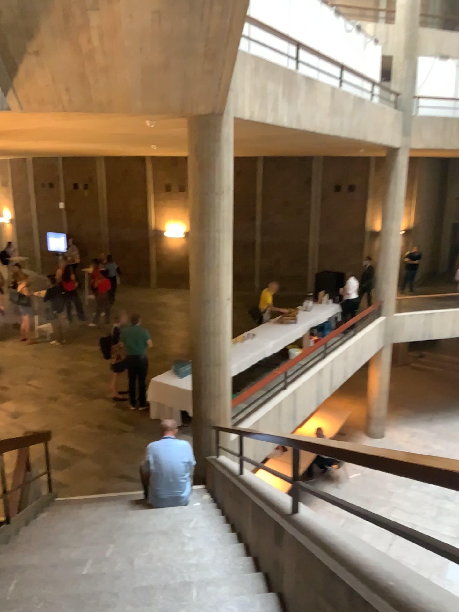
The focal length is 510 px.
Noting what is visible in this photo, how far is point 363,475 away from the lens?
2.36 metres

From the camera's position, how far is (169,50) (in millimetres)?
4531

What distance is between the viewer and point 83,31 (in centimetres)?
432

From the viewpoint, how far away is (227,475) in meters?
4.48

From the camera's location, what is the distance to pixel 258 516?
3.28 m

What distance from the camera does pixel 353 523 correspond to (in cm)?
231

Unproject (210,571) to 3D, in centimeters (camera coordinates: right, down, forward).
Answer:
(-11, 169, 319)

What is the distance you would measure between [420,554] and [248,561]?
1.87 meters

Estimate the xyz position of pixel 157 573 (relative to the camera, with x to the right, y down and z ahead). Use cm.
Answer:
(-44, 171, 319)

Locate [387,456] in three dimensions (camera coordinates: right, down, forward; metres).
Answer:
(0.48, 0.47, 1.54)

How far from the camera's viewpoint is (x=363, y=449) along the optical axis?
68.2 inches

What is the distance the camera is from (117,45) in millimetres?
4465

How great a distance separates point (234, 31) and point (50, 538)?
456 cm

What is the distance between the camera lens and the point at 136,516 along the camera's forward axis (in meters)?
4.75

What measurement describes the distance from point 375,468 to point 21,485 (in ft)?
13.7
